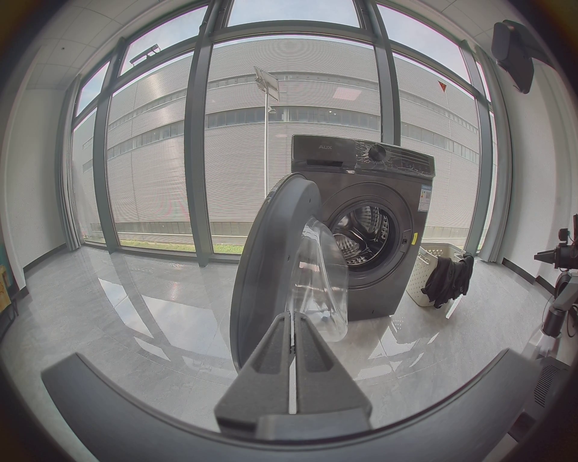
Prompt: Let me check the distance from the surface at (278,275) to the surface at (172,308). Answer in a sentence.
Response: I get 97.1 centimeters.

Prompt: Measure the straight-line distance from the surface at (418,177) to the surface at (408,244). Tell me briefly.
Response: 28.0 centimeters or so.

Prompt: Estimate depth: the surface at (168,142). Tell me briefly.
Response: Roughly 101.8 centimeters from the viewpoint.

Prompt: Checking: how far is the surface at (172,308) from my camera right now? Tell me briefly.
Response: 73.8 centimeters, roughly.

